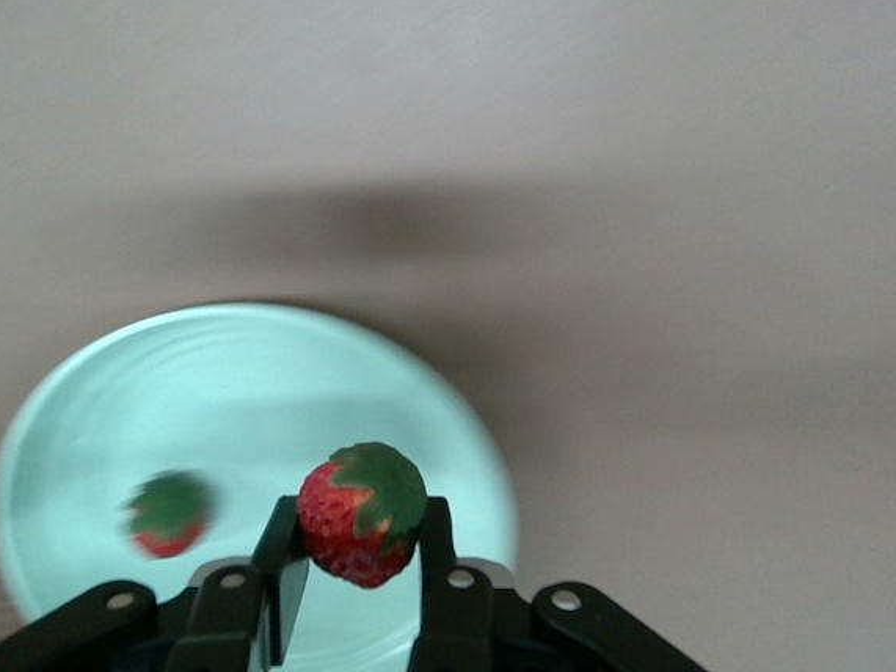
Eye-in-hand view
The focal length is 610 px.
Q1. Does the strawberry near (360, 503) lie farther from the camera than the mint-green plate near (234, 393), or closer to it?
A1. Closer.

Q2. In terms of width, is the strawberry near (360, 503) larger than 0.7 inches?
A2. Yep.

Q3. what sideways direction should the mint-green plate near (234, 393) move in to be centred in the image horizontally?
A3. Right.

